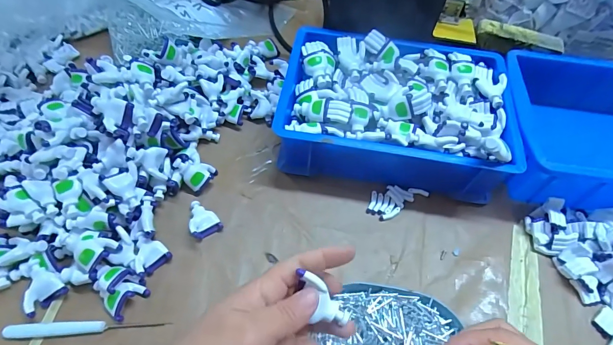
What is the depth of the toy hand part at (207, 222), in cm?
36.5
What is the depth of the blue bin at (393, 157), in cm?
40.4
